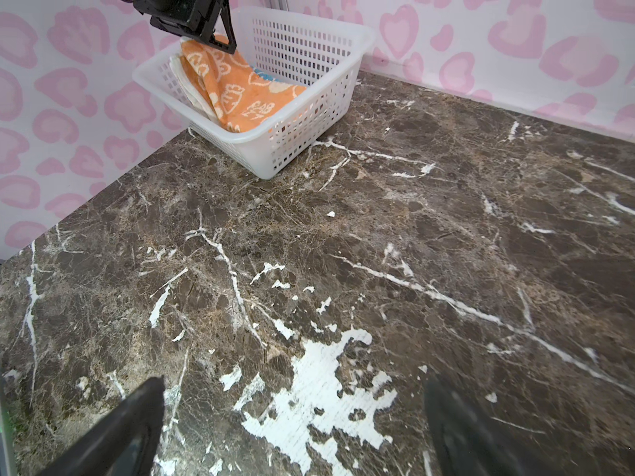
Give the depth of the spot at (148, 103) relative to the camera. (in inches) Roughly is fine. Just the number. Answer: 20
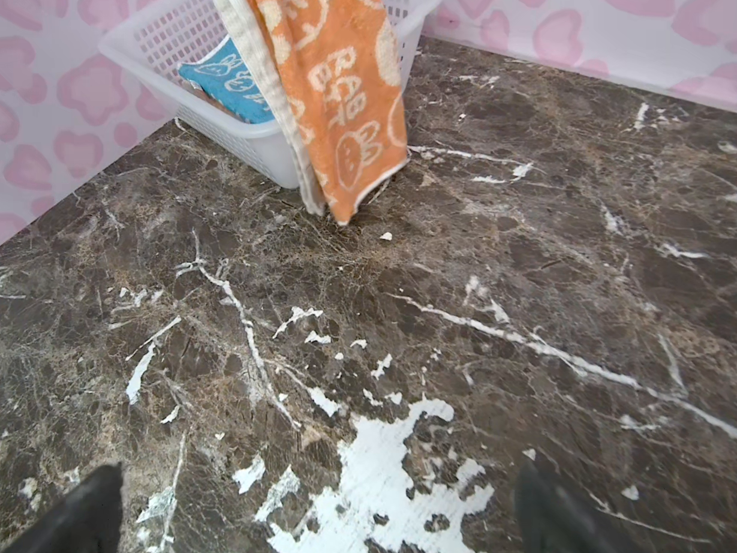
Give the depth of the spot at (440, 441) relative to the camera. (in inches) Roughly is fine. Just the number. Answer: 11
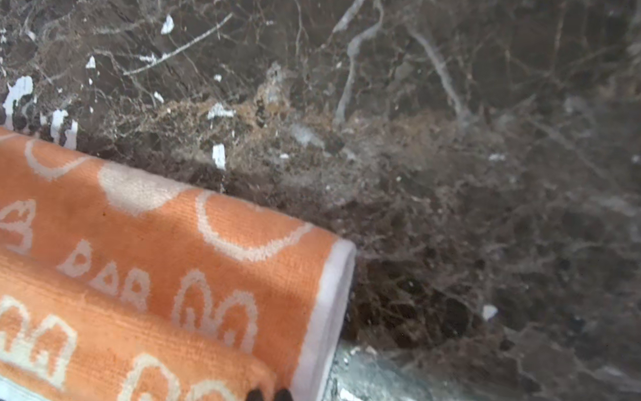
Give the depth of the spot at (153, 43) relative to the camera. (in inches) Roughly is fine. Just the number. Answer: 6
